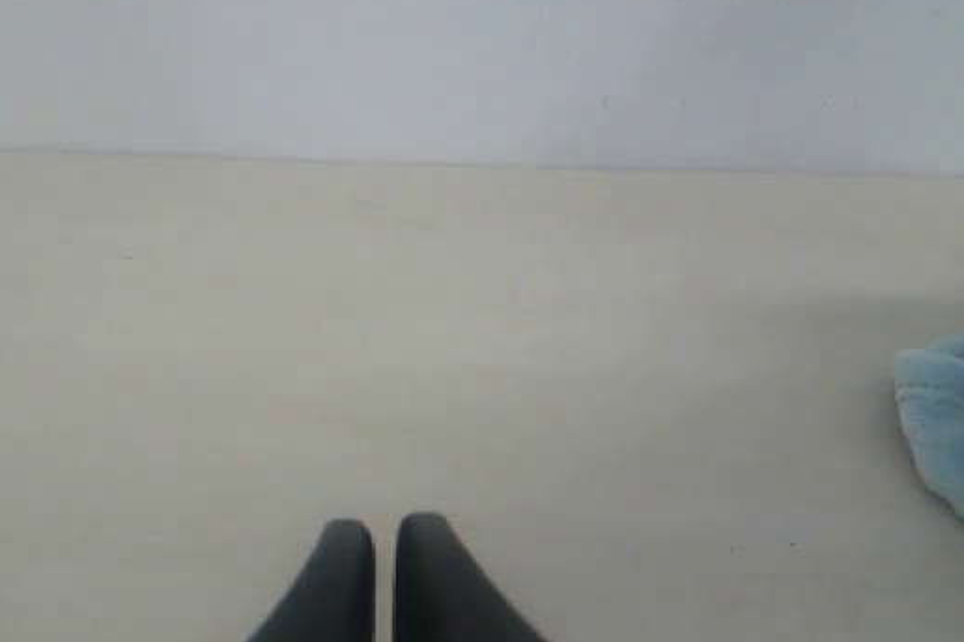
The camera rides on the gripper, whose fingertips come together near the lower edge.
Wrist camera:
left or right to line up w/ the towel at 948,424?
=> right
Compute the depth of the towel at 948,424 in camera coordinates.
=> 39.2 cm
